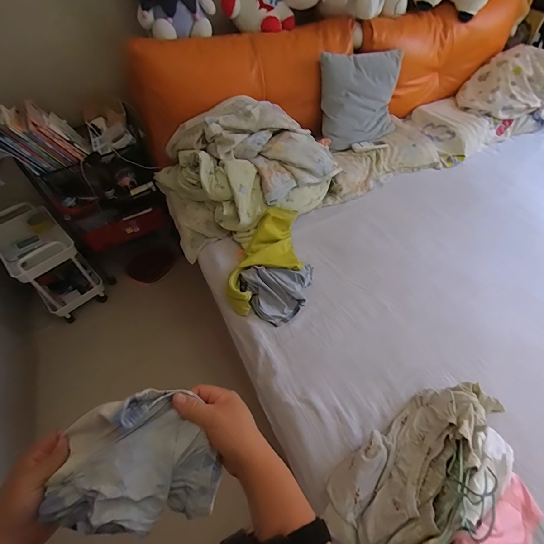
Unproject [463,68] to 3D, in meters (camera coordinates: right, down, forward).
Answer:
(0.918, -0.977, 1.592)

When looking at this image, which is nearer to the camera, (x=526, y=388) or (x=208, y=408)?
(x=208, y=408)

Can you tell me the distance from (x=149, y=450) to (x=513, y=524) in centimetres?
76.0

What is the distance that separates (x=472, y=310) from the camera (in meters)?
1.009

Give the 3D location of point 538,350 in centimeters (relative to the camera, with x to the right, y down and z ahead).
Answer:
(75.1, 22.2, 93.3)

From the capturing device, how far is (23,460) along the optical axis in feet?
1.249

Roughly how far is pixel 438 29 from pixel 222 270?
54.02 inches

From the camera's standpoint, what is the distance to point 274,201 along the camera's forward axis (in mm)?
1173

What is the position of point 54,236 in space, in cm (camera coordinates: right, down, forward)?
(-101.6, -16.8, 154.8)

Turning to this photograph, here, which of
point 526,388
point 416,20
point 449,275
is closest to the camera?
point 526,388

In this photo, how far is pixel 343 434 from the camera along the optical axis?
833 mm

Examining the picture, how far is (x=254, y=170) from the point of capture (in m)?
1.152

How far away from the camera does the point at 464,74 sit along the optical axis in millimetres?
1612

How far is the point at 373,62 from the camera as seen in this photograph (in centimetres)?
130.4

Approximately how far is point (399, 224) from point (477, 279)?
1.074ft

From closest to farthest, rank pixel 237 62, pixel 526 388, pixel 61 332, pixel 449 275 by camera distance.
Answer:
pixel 526 388 → pixel 449 275 → pixel 237 62 → pixel 61 332

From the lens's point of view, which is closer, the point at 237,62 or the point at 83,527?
the point at 83,527

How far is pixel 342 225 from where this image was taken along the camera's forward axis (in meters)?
1.258

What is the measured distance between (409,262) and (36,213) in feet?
5.492

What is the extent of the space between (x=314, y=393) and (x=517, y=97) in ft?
5.374

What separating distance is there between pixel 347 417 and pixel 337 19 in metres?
1.398

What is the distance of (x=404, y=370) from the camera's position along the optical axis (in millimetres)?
922

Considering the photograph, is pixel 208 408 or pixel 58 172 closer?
pixel 208 408
